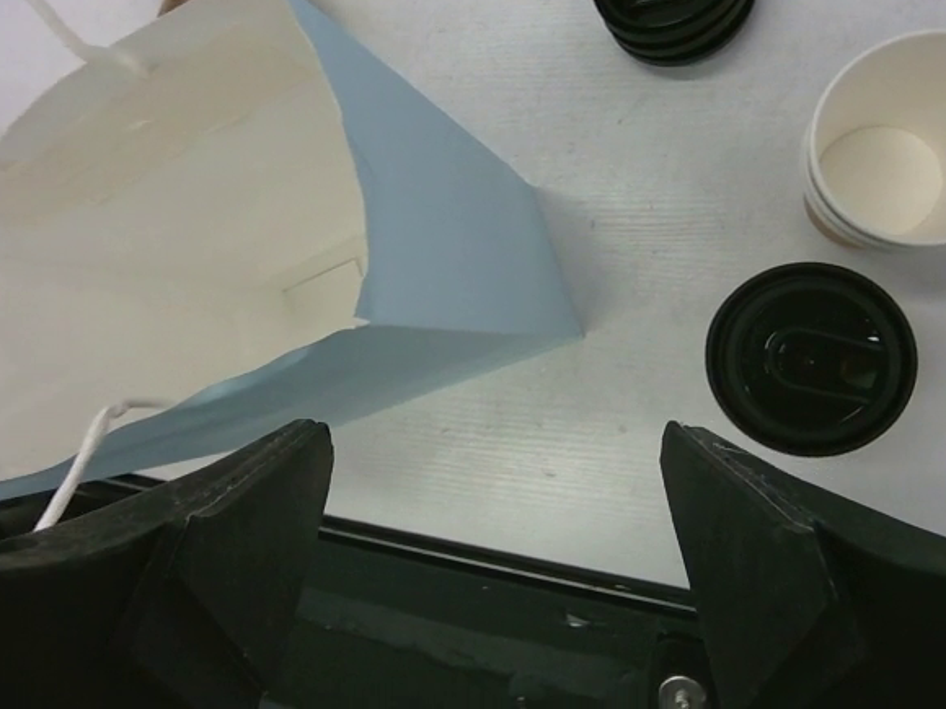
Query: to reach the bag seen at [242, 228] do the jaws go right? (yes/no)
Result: No.
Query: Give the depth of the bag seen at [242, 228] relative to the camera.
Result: ~0.349 m.
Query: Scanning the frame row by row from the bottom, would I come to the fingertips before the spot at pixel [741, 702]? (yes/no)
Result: No.
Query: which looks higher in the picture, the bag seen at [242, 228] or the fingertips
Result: The bag seen at [242, 228].
